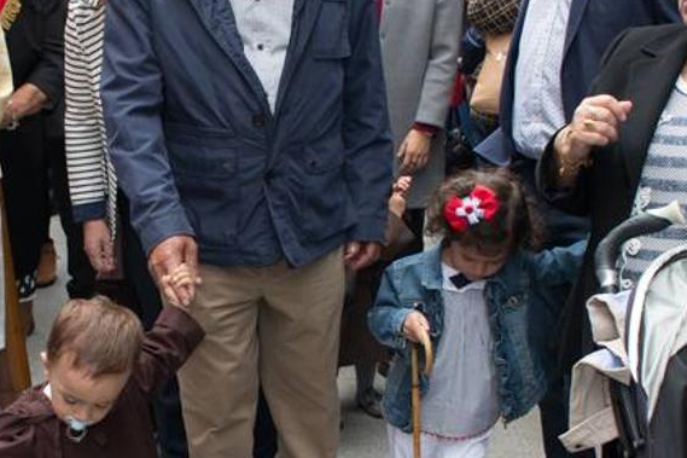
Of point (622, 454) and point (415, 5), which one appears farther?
point (415, 5)

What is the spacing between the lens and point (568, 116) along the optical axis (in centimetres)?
375

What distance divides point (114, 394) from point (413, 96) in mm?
2417

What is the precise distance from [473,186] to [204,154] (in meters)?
0.76

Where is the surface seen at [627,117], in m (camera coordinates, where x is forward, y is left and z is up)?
(3.00, -0.65, 0.25)

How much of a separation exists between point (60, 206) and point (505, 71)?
2.76 metres

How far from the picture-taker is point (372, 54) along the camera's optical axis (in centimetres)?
385

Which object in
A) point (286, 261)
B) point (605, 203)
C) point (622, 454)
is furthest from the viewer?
point (286, 261)

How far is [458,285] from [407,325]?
0.72ft

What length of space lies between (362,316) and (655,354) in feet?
8.65

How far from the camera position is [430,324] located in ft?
11.7

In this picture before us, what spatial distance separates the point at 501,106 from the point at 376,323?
2.85 ft

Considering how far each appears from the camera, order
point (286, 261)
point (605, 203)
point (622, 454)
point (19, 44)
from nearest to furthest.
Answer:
1. point (622, 454)
2. point (605, 203)
3. point (286, 261)
4. point (19, 44)

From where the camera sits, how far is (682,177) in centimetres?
295

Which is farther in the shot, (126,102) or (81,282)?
(81,282)

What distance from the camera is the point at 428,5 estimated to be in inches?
194

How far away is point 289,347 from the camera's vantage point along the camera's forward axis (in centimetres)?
385

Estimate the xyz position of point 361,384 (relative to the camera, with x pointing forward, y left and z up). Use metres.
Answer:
(5.29, -0.07, -0.65)

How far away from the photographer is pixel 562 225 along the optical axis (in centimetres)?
378

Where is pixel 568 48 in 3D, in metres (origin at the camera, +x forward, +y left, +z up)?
(3.68, -0.63, 0.51)

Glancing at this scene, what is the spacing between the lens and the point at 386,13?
495 cm

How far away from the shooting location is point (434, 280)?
356 centimetres

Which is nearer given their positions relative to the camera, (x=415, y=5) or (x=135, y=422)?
(x=135, y=422)
